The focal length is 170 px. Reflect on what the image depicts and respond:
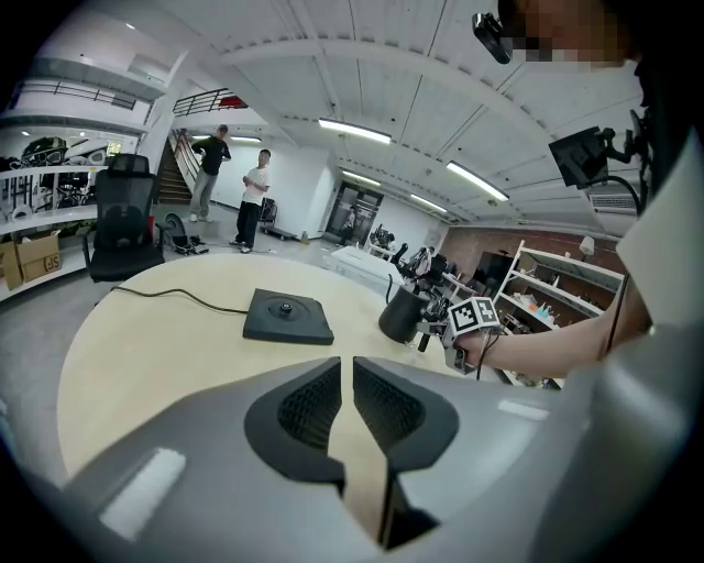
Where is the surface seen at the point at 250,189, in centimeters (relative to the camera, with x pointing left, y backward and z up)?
(159.3, -233.7, 147.3)

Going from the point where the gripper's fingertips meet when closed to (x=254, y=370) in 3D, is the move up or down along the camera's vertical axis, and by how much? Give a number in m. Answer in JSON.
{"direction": "down", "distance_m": 0.105}

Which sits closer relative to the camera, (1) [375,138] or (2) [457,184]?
(1) [375,138]

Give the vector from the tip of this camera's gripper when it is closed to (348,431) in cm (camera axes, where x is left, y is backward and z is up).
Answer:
(0.6, -9.3, -18.4)

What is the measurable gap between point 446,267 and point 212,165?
234.99 inches

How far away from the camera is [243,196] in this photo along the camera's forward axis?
95.11 inches

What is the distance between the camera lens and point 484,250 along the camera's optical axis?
3.865 m

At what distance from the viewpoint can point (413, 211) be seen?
525.4 centimetres

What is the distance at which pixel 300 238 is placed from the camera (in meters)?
4.809

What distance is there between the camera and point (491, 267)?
3009mm

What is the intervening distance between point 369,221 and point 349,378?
5.653 m

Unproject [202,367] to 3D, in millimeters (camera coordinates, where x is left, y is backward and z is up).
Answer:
(233, -200, -145)

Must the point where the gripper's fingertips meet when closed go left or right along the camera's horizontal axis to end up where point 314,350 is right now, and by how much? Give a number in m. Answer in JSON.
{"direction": "left", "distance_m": 0.080}

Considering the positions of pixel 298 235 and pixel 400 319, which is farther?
pixel 298 235

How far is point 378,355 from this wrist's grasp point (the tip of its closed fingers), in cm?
33.4

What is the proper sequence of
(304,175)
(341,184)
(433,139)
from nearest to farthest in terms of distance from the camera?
(433,139) → (304,175) → (341,184)

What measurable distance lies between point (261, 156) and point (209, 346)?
10.161 ft

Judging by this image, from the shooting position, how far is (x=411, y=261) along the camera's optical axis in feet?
13.094

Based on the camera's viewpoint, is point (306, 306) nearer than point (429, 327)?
No

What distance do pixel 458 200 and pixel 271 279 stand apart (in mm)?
5649

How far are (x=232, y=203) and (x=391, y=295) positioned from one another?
5.874m

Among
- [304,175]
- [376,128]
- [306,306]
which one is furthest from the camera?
[304,175]

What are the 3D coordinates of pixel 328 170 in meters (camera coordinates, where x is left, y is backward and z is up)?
(0.562, -4.590, 3.320)

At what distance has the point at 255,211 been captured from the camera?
2550mm

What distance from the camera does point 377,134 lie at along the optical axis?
206.8cm

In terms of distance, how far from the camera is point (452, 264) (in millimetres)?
4680

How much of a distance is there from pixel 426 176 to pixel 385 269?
3.852 metres
